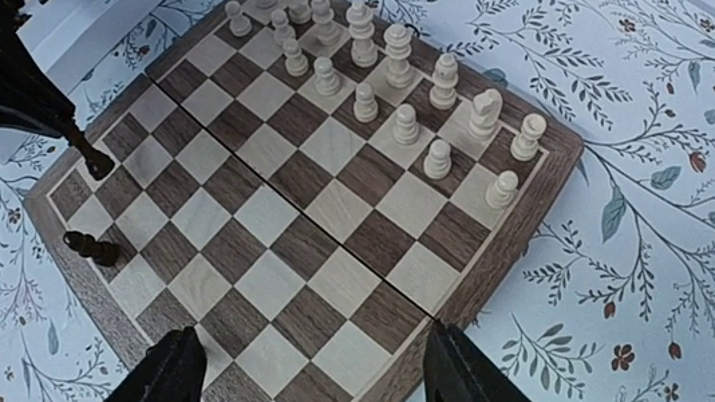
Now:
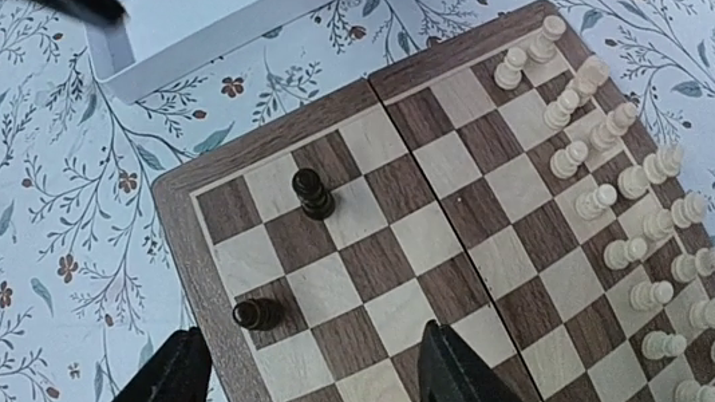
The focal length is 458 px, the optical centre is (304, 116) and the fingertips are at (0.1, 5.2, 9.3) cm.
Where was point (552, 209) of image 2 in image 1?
[297, 100]
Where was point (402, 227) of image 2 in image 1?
[183, 156]
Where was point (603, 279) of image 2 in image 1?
[361, 132]
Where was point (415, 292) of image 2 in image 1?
[204, 197]
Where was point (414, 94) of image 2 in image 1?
[176, 68]
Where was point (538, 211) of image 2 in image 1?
[285, 105]
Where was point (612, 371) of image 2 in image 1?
[403, 201]
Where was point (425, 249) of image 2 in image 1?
[203, 164]
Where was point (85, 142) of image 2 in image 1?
out of view
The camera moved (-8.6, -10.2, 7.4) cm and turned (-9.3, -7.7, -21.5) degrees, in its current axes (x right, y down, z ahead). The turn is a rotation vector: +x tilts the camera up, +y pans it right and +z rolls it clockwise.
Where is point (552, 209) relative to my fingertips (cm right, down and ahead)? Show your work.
Match in image 1: (297, 100)
Lens distortion: too large to triangulate
Depth by eye ≈ 21.8 cm
Right of the camera ≈ 13.3 cm
Down from the camera ≈ 5.0 cm
Offset = (right, down, depth) − fingertips = (13.3, 5.0, 21.8) − (0.1, 5.2, 9.3) = (13.2, -0.2, 12.5) cm
Would closing now pinch that exact spot? no
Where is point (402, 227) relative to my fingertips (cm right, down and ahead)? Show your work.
Match in image 1: (183, 156)
Lens distortion: small
Corrected for the turn = (183, 156) rotated by (9.3, 7.7, 21.5) degrees = (253, 48)
Shift in y = 48 − 227 = -179 px
Pixels from centre = 48 − 116 = -68 px
Depth = (focal length × move down − pixels from centre × move ahead) / shift = (458 × (-10.2) − (-68) × 7.4) / (-179) = (-4671.6 − (-503.2)) / (-179) = -4168.4 / (-179) = 23.3 cm
Right of the camera ≈ 5.1 cm
Down from the camera ≈ 5.8 cm
Offset = (right, down, depth) − fingertips = (5.1, 5.8, 23.3) − (0.1, 5.2, 9.3) = (5.0, 0.6, 14.0) cm
Would closing now pinch that exact spot? no
